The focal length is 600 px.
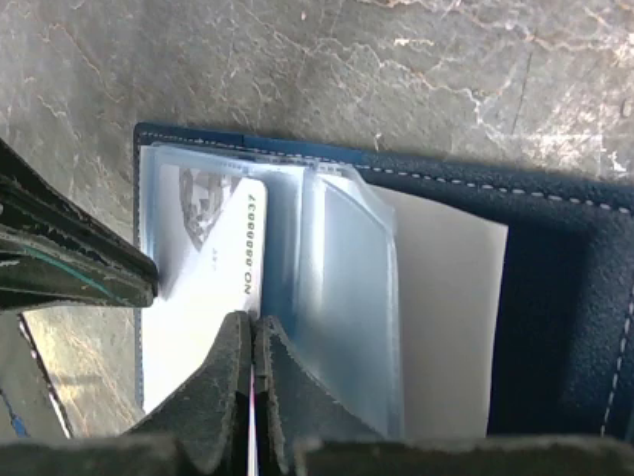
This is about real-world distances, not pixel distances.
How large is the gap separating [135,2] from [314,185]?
0.101 m

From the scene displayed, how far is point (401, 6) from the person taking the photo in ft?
0.407

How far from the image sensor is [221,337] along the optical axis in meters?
0.124

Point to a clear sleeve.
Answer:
(348, 300)

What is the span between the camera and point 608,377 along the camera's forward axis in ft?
0.332

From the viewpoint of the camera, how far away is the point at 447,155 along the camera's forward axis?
0.121 meters

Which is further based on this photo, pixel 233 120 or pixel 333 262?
pixel 233 120

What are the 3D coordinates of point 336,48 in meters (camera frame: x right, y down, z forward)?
(0.004, -0.043, 0.137)

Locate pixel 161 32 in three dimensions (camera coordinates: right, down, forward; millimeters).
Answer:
(-49, -64, 185)

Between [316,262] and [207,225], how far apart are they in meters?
0.036

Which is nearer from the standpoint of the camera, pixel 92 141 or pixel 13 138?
pixel 92 141

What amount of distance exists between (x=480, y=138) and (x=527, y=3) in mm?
24

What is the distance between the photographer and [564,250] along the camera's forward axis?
0.343 ft

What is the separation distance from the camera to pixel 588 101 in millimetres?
102

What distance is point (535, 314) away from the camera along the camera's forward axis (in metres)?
0.108

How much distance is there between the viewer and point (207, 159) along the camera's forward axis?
16.1 cm

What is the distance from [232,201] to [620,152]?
88 millimetres

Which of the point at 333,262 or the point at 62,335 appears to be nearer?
the point at 333,262
